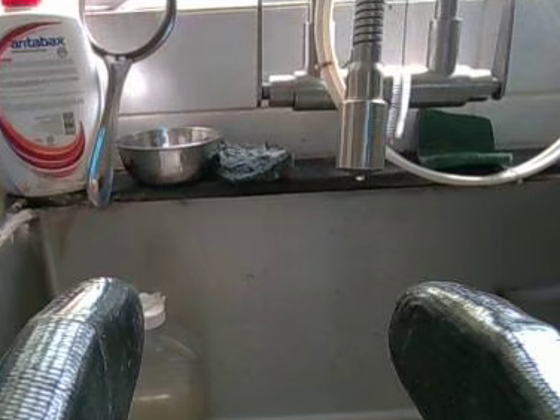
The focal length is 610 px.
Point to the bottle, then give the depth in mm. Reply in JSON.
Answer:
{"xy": [166, 398], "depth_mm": 454}

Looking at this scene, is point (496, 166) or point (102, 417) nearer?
point (102, 417)

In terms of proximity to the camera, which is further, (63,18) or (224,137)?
(224,137)

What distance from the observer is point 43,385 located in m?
0.06

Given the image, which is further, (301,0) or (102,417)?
(301,0)

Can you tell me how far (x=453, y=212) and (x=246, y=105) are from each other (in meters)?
0.20

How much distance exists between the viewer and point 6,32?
42.5 cm

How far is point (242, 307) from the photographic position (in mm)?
506

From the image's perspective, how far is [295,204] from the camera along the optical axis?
485 mm

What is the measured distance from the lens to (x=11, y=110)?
43.7cm

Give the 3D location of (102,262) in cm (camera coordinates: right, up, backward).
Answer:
(-14.6, -4.4, -47.7)

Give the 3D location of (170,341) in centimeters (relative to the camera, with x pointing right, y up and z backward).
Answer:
(-8.4, -10.2, -44.5)

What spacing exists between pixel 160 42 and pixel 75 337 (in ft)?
1.43

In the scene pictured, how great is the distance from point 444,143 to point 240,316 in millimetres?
229

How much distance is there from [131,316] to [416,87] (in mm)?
430

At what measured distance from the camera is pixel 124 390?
0.08 m

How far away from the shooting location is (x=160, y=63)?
502 millimetres

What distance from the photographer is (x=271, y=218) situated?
0.48 meters
